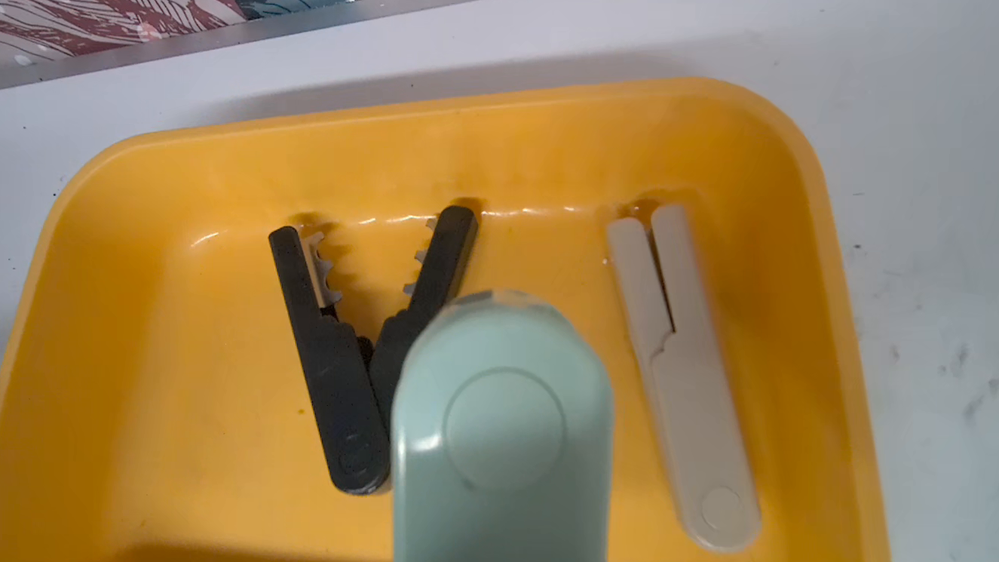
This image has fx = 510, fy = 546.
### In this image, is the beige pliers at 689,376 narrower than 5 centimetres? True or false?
true

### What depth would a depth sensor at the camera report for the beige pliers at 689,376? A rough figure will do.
22 centimetres

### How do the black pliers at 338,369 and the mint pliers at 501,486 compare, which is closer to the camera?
the mint pliers

